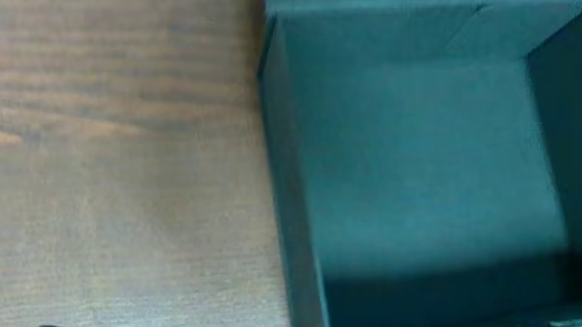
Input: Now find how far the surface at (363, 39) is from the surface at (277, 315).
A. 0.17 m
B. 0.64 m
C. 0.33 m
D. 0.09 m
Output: A. 0.17 m
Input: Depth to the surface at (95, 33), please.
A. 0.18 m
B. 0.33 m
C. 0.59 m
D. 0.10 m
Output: B. 0.33 m
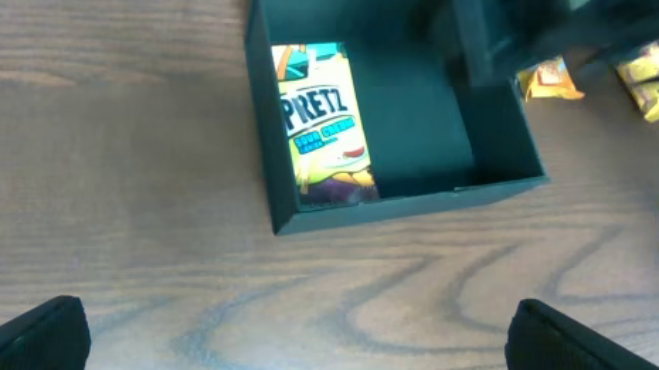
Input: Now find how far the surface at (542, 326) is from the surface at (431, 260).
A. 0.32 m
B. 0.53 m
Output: A. 0.32 m
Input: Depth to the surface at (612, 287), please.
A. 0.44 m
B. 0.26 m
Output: A. 0.44 m
